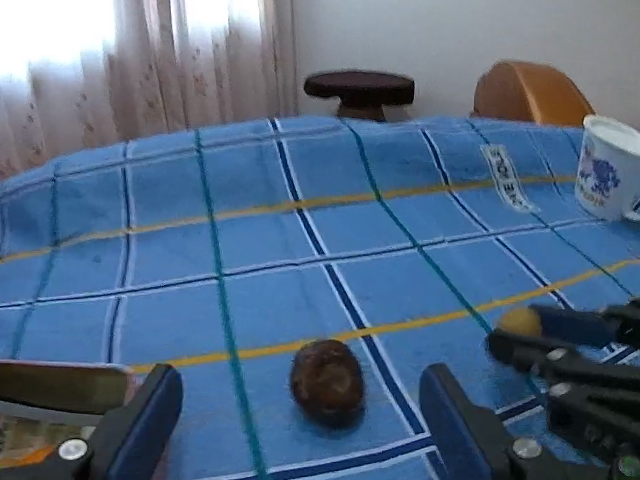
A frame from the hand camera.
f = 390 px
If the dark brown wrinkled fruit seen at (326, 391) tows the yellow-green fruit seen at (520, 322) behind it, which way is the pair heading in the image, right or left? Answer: left
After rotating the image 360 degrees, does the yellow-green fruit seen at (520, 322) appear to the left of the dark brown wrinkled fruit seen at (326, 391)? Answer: no
